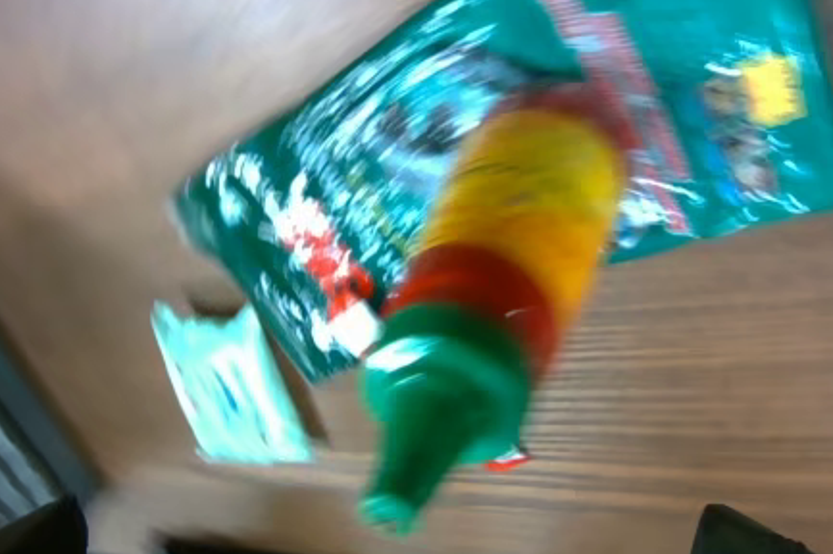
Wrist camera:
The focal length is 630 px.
1. If I poke the green pouch on its right side, will it slide toward the centre of the photo?
yes
2. Going by the picture, should the green pouch be shifted right or left to make it more off-centre?
right
